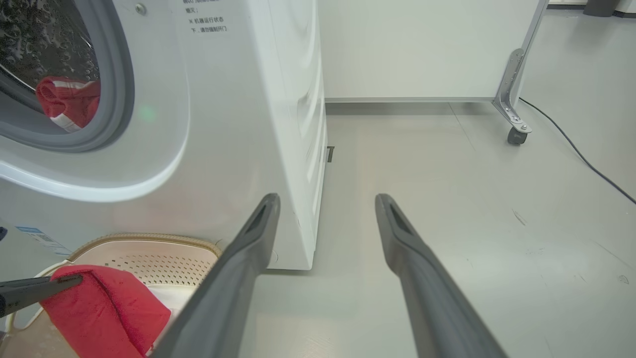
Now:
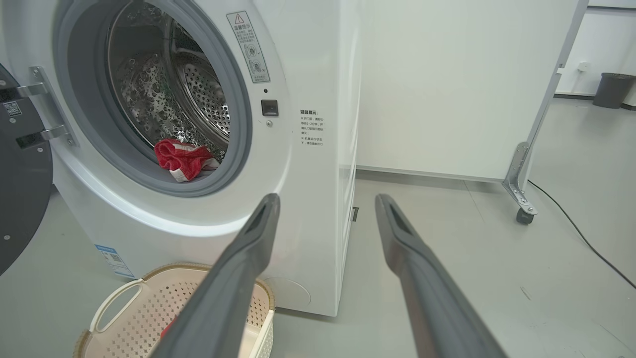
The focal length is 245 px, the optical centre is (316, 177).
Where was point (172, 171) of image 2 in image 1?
[53, 118]
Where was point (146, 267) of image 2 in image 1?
[81, 244]
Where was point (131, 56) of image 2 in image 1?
out of view
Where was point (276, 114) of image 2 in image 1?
out of view
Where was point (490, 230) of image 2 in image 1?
[479, 155]
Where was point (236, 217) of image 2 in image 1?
[156, 170]
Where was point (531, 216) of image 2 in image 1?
[525, 134]
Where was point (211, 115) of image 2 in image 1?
hidden
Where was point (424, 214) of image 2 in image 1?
[406, 145]
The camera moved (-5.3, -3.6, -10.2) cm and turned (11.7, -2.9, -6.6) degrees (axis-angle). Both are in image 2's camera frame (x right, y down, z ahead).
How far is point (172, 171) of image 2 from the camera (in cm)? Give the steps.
Match in image 1: (53, 118)
Lens distortion: too large to triangulate
Depth ~ 41.4 cm
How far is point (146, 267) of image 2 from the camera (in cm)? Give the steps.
Match in image 1: (81, 244)
Lens distortion: too large to triangulate
Depth ~ 53.1 cm
